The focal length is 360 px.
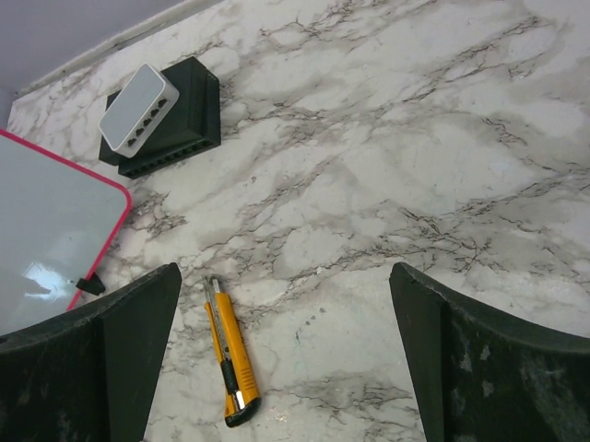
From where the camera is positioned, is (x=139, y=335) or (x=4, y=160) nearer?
(x=139, y=335)

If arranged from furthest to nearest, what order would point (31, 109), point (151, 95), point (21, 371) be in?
1. point (31, 109)
2. point (151, 95)
3. point (21, 371)

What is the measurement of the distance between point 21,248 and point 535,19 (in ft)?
1.84

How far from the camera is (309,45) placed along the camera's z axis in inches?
16.50

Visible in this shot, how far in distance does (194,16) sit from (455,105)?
1.389 feet

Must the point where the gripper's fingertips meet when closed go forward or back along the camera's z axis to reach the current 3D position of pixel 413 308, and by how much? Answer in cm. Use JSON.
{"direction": "back", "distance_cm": 2.9}

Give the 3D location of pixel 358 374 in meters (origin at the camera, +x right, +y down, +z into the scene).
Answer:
(0.051, 0.129, 0.307)

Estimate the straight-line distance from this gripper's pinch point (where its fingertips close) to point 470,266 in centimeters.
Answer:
19.9

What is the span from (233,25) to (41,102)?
478 millimetres

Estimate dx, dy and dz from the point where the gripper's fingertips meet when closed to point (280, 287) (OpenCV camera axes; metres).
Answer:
(-0.011, 0.045, 0.212)

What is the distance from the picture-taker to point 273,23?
455 millimetres

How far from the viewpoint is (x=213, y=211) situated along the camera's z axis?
427mm

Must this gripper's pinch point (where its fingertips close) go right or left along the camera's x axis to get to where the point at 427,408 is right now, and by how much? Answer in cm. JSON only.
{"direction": "right", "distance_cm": 4.5}

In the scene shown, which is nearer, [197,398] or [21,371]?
[21,371]

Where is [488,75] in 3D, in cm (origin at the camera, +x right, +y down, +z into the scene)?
(16.8, -13.0, 31.5)

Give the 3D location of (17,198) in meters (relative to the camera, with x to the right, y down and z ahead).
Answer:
(-0.302, -0.027, 0.384)

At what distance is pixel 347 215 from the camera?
34.7 cm

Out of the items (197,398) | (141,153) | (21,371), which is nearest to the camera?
(21,371)

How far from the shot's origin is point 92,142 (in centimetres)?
58.8

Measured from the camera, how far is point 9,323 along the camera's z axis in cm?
45.4

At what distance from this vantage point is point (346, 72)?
1.265 ft

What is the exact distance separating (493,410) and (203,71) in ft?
1.53

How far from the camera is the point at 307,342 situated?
13.20 inches

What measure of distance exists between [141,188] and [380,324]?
371mm

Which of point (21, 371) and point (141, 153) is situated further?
point (141, 153)

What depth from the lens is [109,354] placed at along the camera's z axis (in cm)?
9.6

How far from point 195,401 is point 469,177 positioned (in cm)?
34.7
